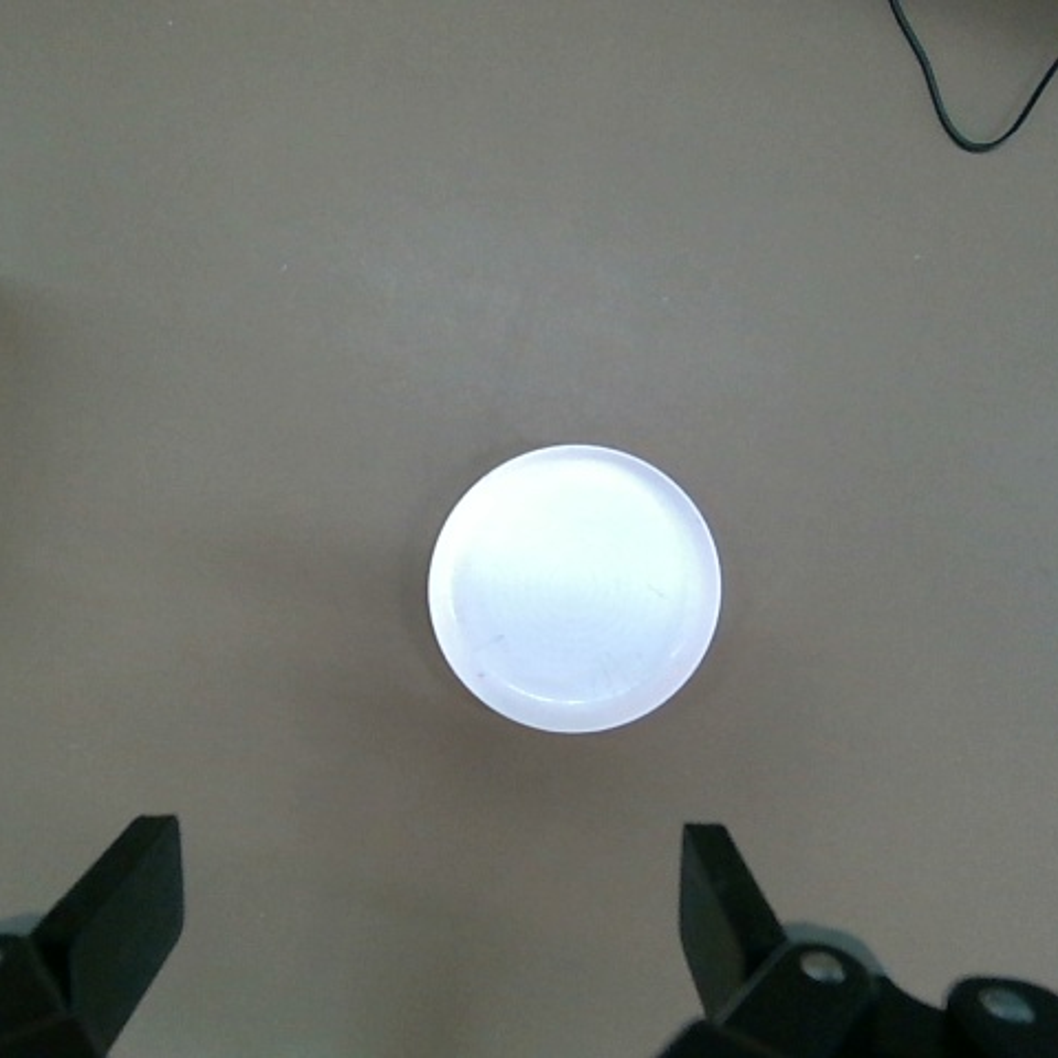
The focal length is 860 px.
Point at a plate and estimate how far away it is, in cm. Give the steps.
Location: (574, 589)
Opposite edges: (472, 691), (678, 485)
Span in pixels = √((678 - 472)² + (691 - 485)²) = 291 px
True span ≈ 18.8 cm
Depth = focal length × true span / span in pixels = 860 × 18.8 / 291 = 55.6 cm
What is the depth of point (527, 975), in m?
0.591
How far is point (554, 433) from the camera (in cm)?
54.9
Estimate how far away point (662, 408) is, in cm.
54.6
